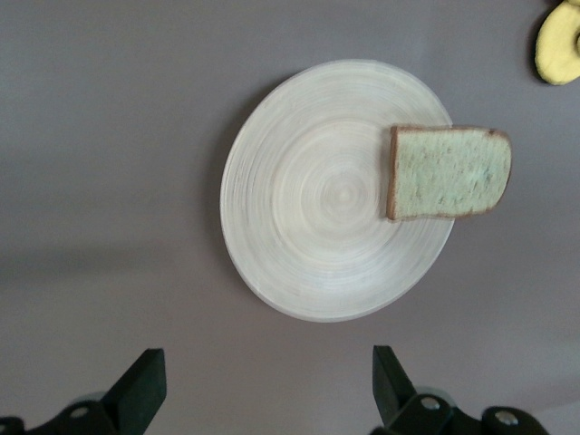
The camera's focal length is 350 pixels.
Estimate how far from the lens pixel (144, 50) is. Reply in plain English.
Judging by eye, pixel (144, 50) is 336 mm from the camera.
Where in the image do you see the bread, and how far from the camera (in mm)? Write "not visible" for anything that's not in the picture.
(449, 173), 415 mm
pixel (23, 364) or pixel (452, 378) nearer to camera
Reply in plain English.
Weighing pixel (23, 364) against pixel (452, 378) for camera distance, the nearer is pixel (23, 364).
